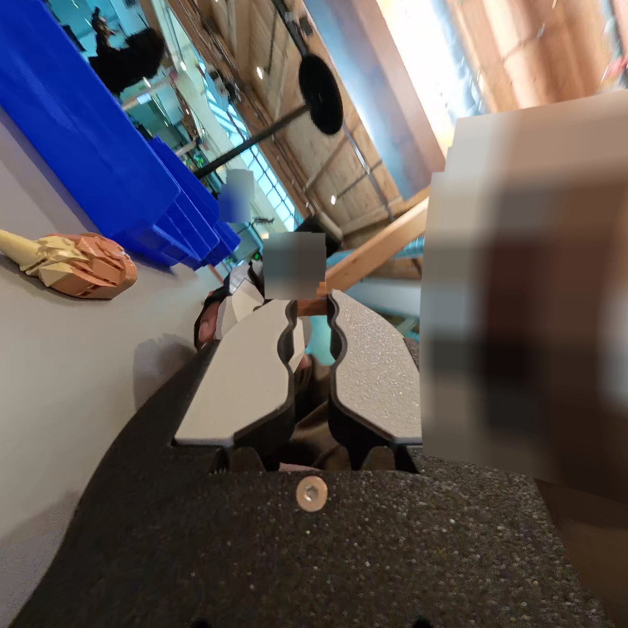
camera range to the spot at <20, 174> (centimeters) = 23
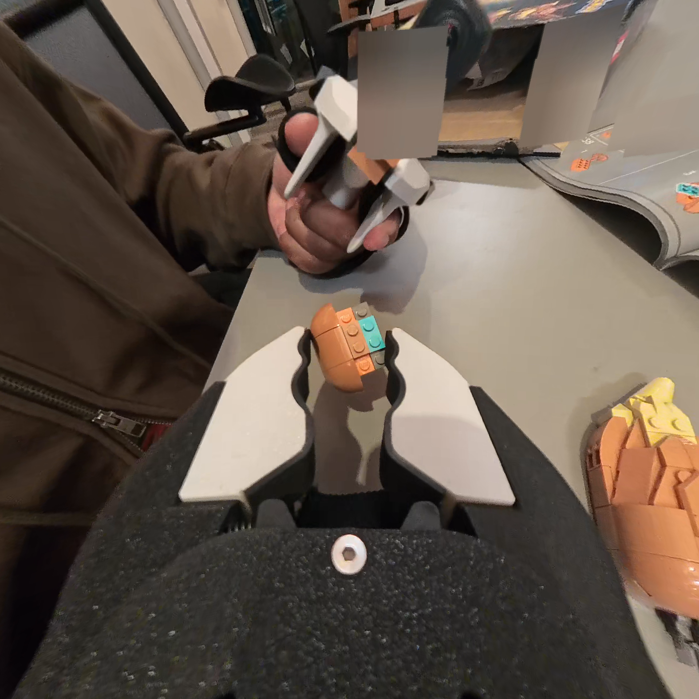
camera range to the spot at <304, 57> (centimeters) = 370
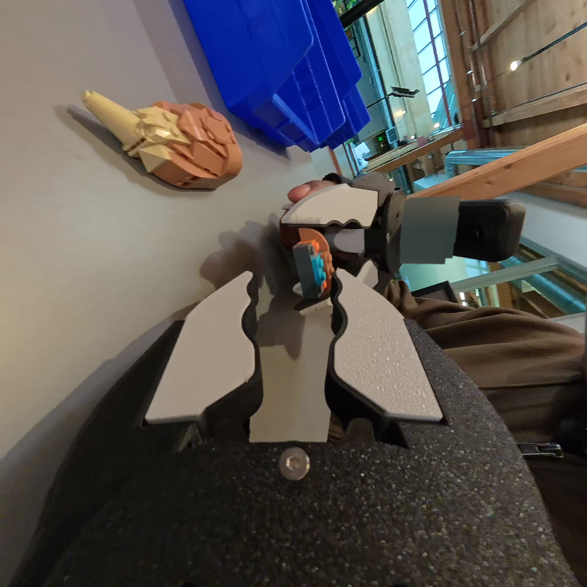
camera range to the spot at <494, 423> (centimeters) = 6
